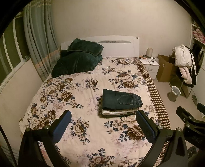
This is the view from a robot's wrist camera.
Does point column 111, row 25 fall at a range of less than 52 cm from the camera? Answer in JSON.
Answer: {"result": false}
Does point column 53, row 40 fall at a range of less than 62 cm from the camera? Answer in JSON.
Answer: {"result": false}
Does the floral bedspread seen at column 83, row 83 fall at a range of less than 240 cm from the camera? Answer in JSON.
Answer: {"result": true}
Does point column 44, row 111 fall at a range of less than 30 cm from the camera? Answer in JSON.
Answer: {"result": false}
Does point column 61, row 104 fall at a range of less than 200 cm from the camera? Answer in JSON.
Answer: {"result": true}
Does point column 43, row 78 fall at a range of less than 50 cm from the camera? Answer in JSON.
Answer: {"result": false}
